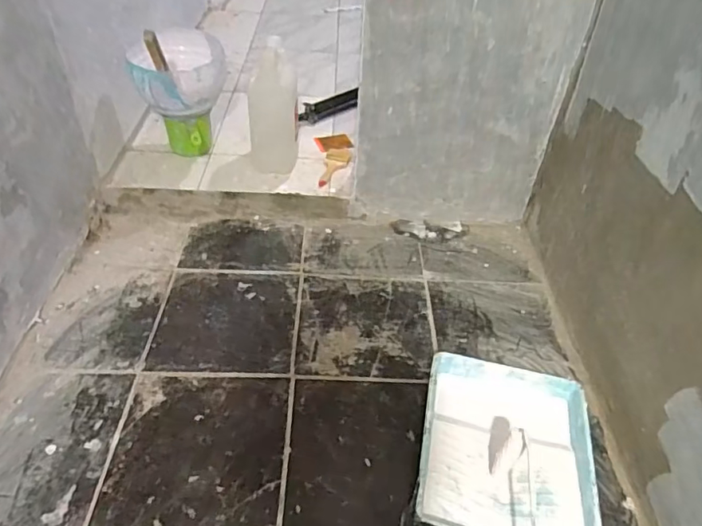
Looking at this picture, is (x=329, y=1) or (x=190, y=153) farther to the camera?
(x=329, y=1)

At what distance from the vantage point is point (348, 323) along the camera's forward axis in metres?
1.174

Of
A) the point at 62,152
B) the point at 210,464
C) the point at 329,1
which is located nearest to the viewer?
the point at 210,464

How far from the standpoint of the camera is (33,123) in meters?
1.087

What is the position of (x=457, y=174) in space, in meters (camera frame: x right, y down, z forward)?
(0.277, -0.229, 1.361)

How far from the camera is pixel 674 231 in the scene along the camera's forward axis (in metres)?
0.822

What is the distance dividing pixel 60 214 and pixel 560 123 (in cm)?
118.0

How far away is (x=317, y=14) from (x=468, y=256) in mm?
1654

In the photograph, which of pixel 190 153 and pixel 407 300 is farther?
pixel 190 153

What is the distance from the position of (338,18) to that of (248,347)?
1.882 m

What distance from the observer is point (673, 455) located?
0.813 m

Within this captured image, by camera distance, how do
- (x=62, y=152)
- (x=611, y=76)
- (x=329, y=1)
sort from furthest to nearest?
1. (x=329, y=1)
2. (x=62, y=152)
3. (x=611, y=76)

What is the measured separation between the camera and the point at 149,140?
1571 mm

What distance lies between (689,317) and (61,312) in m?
1.197

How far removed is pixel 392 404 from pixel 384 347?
5.42 inches

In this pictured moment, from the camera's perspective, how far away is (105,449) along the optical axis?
0.925m

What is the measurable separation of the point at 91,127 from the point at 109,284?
42.7 cm

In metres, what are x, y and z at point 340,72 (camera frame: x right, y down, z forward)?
(-0.042, -0.739, 2.024)

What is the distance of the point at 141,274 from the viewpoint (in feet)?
4.110

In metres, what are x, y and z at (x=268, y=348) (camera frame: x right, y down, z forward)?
(-0.174, 0.181, 1.102)

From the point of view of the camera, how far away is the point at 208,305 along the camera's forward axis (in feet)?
3.908

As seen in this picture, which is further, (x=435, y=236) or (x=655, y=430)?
(x=435, y=236)

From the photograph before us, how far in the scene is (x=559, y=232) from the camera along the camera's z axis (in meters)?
1.239
